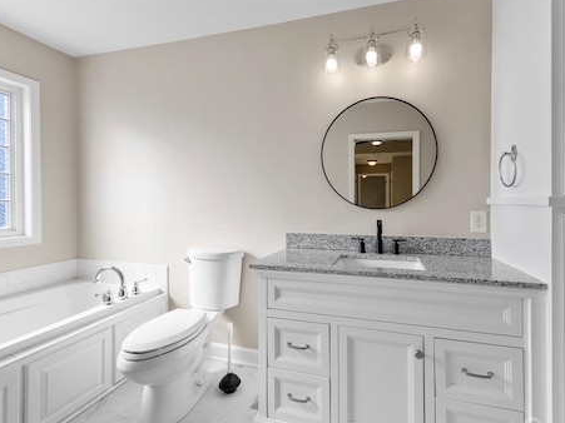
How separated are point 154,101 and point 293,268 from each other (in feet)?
5.92

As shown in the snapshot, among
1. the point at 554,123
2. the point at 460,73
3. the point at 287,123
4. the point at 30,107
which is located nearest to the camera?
the point at 554,123

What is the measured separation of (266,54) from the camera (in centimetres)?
218

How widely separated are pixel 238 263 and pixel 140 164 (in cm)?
113

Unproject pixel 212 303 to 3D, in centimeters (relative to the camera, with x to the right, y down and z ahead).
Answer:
(-45, 61, 222)

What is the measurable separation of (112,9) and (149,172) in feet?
3.58

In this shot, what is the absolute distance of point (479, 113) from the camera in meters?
1.73

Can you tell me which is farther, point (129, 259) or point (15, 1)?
point (129, 259)

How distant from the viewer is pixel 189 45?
2.40m

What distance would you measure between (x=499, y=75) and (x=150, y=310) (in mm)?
2681

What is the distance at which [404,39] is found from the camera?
72.9 inches

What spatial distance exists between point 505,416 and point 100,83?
3.34 meters

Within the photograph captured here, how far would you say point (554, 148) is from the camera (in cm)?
108

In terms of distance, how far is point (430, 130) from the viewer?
183 centimetres

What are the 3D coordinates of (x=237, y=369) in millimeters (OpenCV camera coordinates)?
(-301, 1100, 2326)

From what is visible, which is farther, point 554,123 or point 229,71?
point 229,71

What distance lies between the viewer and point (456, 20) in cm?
174

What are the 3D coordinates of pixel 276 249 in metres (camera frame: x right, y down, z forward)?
(-0.03, 0.26, 2.23)

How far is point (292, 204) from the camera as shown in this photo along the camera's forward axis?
7.12 feet

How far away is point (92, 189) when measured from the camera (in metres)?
2.79

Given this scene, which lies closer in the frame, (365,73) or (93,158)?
(365,73)

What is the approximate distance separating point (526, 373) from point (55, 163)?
328 centimetres

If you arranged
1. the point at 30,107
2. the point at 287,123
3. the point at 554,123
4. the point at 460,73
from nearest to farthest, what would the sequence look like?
the point at 554,123, the point at 460,73, the point at 287,123, the point at 30,107
